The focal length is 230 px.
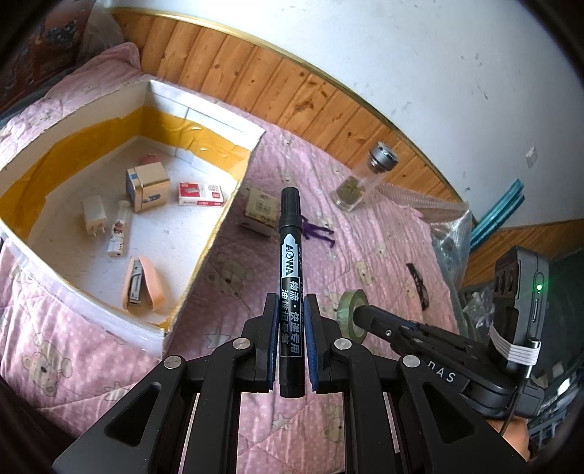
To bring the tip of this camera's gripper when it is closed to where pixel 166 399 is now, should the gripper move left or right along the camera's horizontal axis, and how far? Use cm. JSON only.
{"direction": "left", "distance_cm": 3.6}

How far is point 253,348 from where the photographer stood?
7.8 centimetres

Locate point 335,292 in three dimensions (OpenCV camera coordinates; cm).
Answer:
(7.6, 8.4, 35.9)

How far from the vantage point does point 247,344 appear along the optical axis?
0.08 m

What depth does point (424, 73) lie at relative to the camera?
1.470ft

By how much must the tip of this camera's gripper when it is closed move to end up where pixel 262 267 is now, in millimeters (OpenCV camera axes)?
(-37, 1, 184)

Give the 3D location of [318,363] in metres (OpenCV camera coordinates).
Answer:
(0.010, 0.043, 0.071)

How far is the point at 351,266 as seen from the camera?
1.394 feet

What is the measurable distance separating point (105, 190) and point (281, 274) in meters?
0.29

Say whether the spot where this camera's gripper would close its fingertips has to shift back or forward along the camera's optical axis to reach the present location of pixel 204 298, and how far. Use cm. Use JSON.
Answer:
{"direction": "forward", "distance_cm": 11.1}

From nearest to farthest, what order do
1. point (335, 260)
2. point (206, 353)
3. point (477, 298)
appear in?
1. point (206, 353)
2. point (335, 260)
3. point (477, 298)

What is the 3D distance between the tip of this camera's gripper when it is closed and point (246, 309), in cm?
15.0

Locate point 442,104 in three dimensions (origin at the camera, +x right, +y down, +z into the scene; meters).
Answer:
(0.507, -0.454, 0.512)

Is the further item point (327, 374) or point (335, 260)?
point (335, 260)

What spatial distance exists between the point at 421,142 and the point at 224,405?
2.801 feet

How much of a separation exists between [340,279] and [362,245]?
14.5cm

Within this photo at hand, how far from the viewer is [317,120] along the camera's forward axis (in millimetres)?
621

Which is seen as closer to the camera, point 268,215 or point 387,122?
point 268,215

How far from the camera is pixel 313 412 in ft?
0.71

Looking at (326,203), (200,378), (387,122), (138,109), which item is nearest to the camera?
(200,378)

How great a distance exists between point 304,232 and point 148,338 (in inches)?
12.87

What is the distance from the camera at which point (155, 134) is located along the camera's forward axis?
1.002ft

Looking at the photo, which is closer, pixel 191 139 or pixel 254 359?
pixel 254 359

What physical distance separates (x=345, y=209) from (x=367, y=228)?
77 mm

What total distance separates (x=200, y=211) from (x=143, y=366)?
0.22 metres

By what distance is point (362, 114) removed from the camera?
590mm

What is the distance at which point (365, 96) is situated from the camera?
548mm
